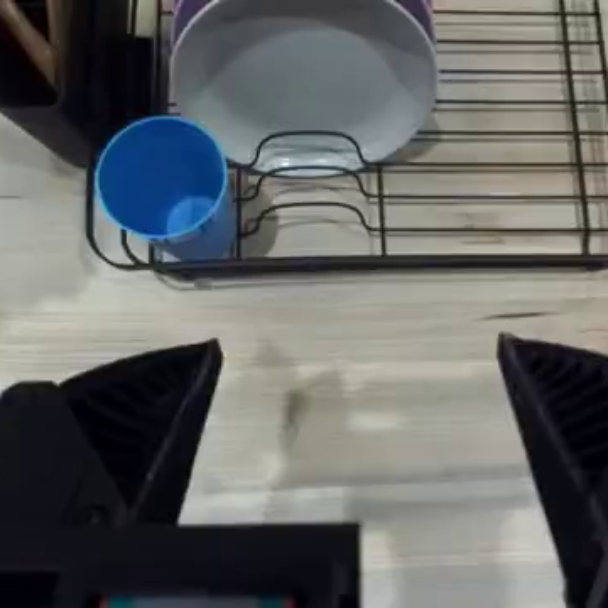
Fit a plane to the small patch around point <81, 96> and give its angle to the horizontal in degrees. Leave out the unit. 85
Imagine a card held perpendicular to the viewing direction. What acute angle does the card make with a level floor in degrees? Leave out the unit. 11
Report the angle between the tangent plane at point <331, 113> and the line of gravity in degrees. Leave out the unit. 19
